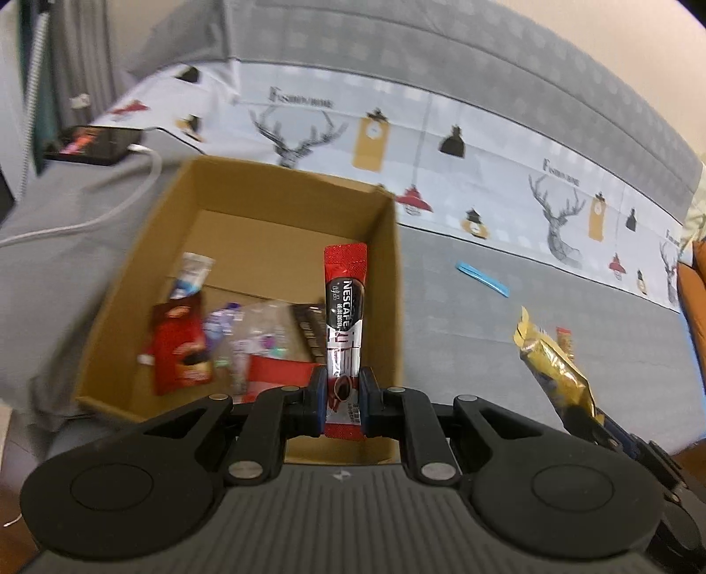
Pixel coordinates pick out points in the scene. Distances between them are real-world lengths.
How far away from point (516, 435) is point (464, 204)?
63.6 centimetres

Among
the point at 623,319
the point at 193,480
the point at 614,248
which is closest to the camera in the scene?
the point at 193,480

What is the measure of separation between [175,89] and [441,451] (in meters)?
0.623

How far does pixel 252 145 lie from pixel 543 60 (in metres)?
0.660

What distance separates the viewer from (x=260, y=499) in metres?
0.050

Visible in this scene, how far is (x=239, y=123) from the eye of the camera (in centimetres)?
56.6

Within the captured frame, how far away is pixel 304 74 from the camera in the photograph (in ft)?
1.755

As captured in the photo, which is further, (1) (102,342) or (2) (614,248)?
(2) (614,248)

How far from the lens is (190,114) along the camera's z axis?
0.428m

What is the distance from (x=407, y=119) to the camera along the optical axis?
585mm

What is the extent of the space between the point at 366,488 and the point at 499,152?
72.8 cm

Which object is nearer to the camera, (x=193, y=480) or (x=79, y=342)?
(x=193, y=480)

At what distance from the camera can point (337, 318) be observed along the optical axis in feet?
0.506

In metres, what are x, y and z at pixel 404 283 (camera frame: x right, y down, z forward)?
(0.094, -0.018, 0.509)

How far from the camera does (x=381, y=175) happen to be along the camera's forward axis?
0.631 m

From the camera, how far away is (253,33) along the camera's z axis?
47.7 centimetres

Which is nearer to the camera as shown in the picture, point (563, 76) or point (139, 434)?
point (139, 434)

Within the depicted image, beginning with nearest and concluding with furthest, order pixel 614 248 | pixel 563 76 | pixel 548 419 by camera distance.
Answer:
pixel 548 419 < pixel 563 76 < pixel 614 248

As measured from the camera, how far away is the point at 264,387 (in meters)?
0.318

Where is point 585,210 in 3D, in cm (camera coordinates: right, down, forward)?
(60.9, -21.2, 64.8)

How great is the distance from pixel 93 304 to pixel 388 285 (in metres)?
0.325

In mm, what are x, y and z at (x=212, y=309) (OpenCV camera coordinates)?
(-163, 18, 382)

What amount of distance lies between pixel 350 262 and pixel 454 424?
97 millimetres
